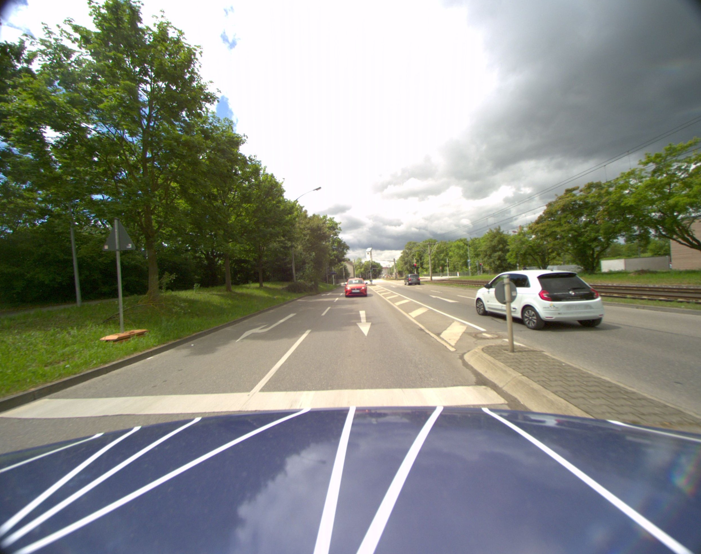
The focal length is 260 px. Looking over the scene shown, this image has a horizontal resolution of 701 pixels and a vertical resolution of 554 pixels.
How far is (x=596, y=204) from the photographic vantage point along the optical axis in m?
22.4

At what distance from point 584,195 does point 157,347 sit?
103 ft

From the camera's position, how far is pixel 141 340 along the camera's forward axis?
21.4ft

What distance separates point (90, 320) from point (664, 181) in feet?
96.5

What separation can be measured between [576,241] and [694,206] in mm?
6890

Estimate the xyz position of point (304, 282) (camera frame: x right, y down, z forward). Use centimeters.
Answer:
(-450, 54, 2491)

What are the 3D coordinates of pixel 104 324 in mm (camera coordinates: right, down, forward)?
(-6930, 1329, 7321)

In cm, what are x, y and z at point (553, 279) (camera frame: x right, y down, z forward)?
(481, 6, 609)

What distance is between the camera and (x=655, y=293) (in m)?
12.8

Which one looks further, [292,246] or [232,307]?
[292,246]

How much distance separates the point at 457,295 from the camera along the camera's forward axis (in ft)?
57.5

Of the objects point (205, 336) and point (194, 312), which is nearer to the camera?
point (205, 336)

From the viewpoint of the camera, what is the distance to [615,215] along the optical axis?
2112 centimetres

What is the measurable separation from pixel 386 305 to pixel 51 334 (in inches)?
482

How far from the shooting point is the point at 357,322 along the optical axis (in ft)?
30.8

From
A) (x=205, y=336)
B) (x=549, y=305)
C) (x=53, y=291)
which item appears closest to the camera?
(x=549, y=305)

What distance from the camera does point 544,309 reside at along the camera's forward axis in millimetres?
6021

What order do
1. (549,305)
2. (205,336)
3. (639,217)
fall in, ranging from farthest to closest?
(639,217), (205,336), (549,305)

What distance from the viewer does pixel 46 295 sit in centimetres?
1245

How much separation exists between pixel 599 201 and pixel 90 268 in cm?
3397

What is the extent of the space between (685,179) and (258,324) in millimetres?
26003

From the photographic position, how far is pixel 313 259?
1058 inches

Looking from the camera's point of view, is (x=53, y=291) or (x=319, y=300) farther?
(x=319, y=300)
